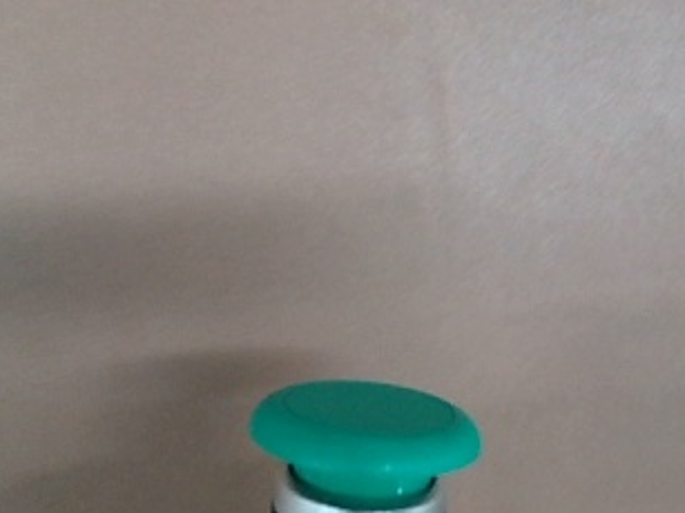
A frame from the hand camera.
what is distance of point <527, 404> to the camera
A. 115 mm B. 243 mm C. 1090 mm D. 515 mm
B. 243 mm
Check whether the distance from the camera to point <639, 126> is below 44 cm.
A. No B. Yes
B. Yes
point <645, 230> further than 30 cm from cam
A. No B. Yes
A. No
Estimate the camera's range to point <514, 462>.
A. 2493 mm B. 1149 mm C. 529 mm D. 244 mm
D. 244 mm
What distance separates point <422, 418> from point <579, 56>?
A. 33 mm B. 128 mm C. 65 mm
B. 128 mm
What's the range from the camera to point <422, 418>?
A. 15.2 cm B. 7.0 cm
A. 15.2 cm
